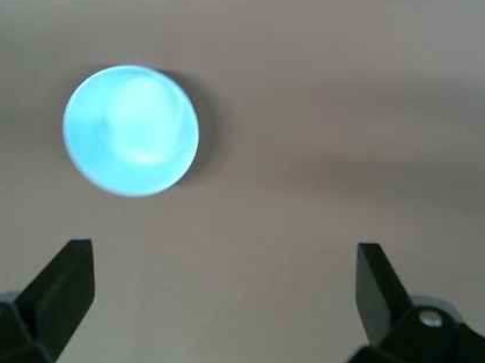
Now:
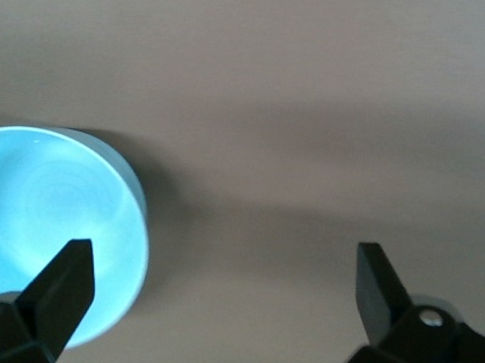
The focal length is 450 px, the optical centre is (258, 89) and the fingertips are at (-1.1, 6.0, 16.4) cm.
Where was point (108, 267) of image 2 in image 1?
[170, 154]
